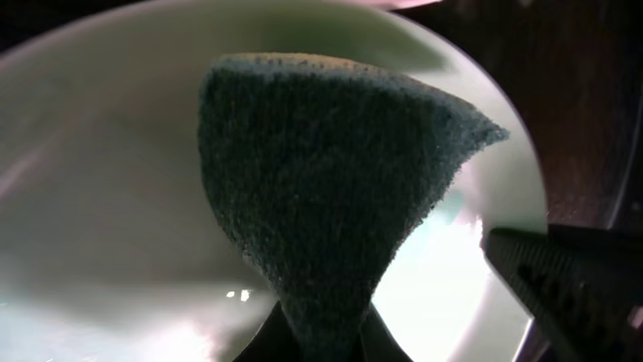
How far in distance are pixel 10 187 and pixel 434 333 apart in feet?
0.511

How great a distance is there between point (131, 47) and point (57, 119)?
2.6 centimetres

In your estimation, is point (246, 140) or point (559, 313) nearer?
point (246, 140)

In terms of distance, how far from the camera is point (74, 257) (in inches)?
3.66

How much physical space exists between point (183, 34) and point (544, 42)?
12.1 centimetres

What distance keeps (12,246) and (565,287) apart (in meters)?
0.164

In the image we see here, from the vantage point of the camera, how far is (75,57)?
0.075m

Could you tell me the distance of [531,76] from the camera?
12.0 centimetres

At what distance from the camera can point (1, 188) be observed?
80mm

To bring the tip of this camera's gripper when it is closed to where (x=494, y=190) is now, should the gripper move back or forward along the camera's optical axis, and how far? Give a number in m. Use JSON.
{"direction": "forward", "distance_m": 0.027}

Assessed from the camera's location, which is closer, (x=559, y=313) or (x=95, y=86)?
(x=95, y=86)

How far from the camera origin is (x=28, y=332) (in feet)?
0.305

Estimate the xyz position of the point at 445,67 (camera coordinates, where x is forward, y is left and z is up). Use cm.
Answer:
(9.9, -3.7, 3.5)

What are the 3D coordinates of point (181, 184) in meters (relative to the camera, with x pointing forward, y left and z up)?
(0.094, 0.041, -0.001)

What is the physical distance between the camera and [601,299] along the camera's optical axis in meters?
0.103

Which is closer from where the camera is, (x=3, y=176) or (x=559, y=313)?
(x=3, y=176)

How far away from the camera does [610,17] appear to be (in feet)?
0.409

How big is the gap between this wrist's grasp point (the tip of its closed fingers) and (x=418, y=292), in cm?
5.4

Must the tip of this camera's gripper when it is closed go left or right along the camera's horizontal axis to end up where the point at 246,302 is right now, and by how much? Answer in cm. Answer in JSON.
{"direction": "left", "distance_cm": 2.5}

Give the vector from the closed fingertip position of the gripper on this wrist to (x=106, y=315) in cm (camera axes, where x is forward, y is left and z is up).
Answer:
(0.6, 6.7, -0.8)

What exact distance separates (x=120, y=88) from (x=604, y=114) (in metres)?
0.183

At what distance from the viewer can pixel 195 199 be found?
96mm

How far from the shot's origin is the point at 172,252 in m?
0.100

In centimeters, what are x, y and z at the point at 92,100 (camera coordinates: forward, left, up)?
(8.1, 5.8, 2.1)

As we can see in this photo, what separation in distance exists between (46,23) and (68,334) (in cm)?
8.8
